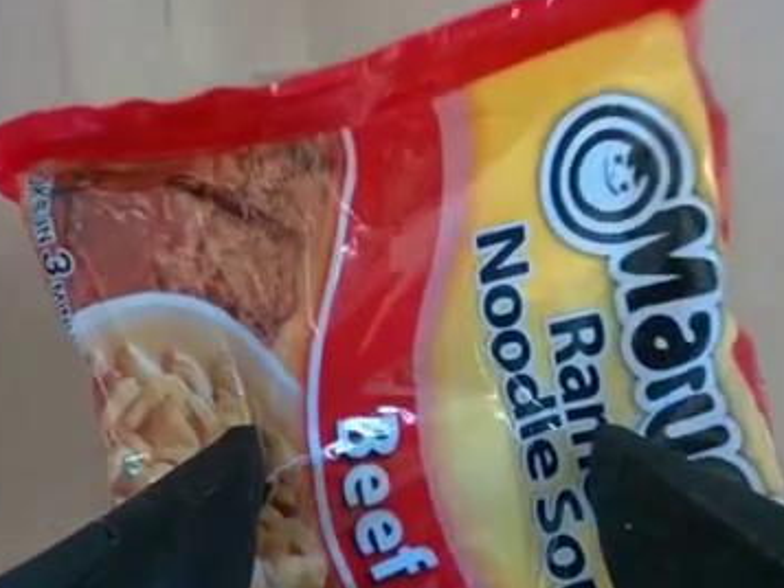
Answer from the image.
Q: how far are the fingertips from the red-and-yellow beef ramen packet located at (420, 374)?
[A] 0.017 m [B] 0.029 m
A
